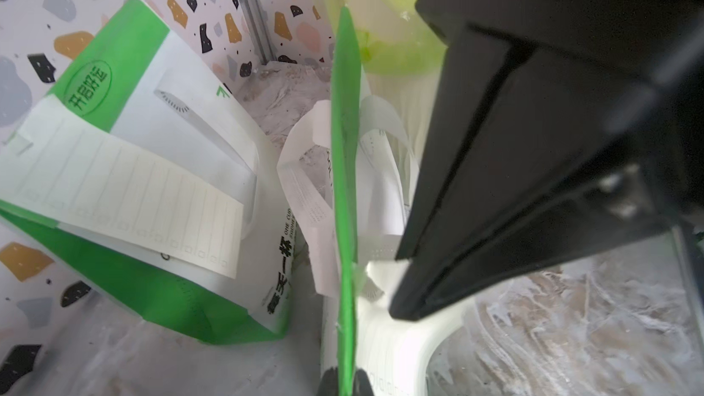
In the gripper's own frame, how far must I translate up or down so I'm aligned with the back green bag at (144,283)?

4.6 centimetres down.

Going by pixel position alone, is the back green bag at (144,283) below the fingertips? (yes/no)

No.

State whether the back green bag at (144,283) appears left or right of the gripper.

left

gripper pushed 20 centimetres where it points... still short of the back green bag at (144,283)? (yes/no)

No.

